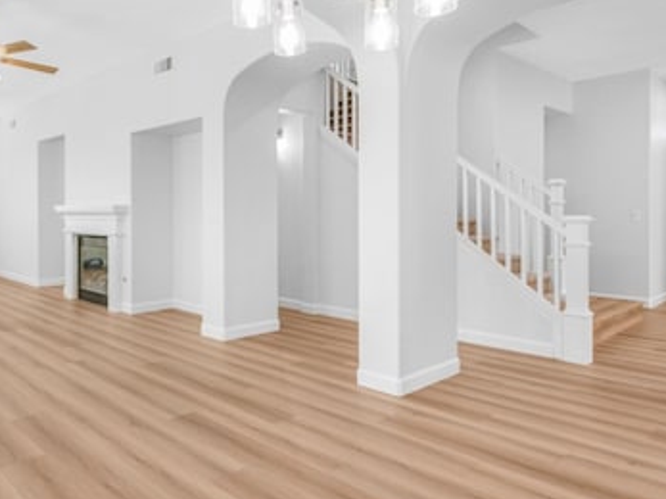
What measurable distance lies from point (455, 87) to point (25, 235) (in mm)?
7776

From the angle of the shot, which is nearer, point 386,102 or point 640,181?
point 386,102

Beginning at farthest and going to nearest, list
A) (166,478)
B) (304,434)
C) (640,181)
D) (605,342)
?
(640,181), (605,342), (304,434), (166,478)

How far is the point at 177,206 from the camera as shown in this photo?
6.78 metres

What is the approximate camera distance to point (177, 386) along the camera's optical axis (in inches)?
156

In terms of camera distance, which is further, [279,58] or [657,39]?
[657,39]

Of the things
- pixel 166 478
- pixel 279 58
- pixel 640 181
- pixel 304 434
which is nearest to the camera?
pixel 166 478

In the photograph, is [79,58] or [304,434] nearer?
[304,434]

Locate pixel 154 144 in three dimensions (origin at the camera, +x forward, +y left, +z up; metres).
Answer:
(6.54, 2.25, 1.31)

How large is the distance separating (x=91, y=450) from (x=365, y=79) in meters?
2.93

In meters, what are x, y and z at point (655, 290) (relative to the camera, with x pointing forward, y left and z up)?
(8.27, -4.10, -0.47)

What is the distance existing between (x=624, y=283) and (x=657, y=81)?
2775 millimetres

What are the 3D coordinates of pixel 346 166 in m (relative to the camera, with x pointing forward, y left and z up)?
(6.59, -0.12, 1.01)

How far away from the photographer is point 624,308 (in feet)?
23.0

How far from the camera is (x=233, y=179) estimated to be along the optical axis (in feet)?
17.9

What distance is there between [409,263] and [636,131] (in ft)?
18.6

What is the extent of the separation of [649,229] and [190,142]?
602cm

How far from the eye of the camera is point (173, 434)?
3.14 m

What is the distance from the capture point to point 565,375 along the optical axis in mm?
4713

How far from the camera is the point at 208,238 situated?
557 cm

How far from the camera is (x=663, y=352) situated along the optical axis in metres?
5.61

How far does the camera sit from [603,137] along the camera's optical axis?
8.39 metres

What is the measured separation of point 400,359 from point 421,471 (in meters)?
1.10
